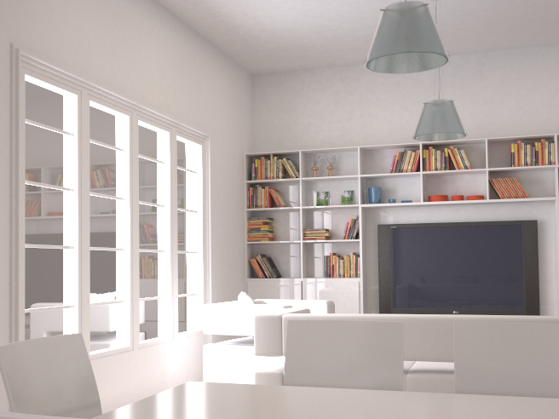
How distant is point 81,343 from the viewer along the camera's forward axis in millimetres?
2531

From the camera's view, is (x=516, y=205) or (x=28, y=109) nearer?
(x=28, y=109)

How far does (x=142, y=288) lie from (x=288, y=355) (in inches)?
133

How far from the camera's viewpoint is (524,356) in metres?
2.88

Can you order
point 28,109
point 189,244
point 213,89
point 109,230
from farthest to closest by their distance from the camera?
point 213,89
point 189,244
point 109,230
point 28,109

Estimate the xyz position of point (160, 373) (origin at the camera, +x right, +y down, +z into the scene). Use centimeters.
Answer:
(-102, 141, 641)

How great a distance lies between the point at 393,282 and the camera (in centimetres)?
852

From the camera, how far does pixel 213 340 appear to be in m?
7.68

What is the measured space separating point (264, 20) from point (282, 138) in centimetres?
210

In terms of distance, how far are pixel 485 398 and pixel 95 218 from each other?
372 cm

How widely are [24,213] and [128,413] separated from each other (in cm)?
273

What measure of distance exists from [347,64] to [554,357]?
6503 mm

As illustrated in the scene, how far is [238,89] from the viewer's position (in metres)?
8.74

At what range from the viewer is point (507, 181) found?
8126 mm

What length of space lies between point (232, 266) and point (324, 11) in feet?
9.50

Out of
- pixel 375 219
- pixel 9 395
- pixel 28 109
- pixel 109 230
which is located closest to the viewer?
pixel 9 395

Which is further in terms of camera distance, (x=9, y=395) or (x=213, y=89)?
(x=213, y=89)

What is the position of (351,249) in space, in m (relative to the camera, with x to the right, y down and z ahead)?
(0.82, 0.47, 8.75)

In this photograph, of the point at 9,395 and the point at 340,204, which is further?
the point at 340,204

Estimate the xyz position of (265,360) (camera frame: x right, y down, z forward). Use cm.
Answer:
(-11, 122, 608)

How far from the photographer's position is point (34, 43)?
4765mm

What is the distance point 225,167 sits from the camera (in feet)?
27.0

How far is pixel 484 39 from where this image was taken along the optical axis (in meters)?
8.15
